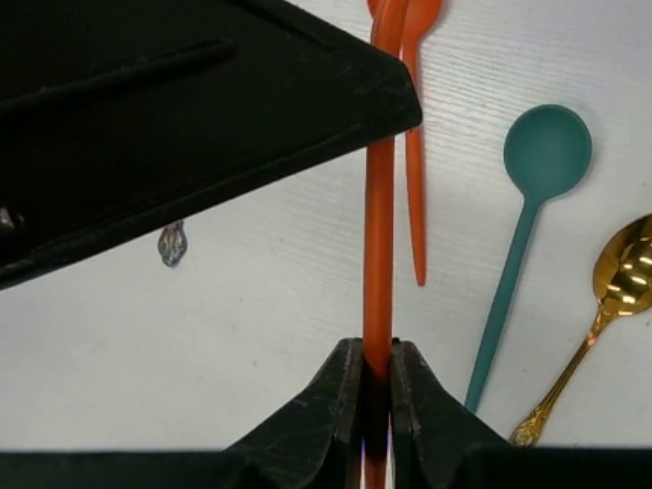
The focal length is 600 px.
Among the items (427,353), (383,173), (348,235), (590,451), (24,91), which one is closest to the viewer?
(590,451)

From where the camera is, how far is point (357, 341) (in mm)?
142

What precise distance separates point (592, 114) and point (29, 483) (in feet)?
0.987

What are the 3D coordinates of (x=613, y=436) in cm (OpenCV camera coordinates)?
(13.8, 9.3, 27.2)

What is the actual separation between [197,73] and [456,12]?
0.828ft

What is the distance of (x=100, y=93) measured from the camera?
96 mm

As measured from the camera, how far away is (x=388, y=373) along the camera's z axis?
0.128m

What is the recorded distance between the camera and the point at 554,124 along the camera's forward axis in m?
0.277

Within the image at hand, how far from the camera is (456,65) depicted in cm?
31.4

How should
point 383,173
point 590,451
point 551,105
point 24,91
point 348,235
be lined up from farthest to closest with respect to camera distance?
point 348,235 → point 551,105 → point 383,173 → point 24,91 → point 590,451

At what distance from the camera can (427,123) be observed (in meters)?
0.319

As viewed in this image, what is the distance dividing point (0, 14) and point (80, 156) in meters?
0.023

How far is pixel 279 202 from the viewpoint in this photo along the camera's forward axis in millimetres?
352

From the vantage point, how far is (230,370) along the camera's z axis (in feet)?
1.180

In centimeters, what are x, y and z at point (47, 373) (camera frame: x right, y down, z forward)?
(-18.9, 8.8, 41.7)

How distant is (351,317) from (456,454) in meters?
0.255

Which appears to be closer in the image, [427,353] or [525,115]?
[525,115]

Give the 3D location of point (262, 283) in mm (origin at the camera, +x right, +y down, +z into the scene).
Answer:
(-37, 23, 354)

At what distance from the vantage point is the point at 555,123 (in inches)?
10.89

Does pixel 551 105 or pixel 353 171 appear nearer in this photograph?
pixel 551 105

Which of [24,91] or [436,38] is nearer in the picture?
[24,91]

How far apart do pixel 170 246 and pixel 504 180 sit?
0.207 meters

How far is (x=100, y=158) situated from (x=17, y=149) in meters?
0.011
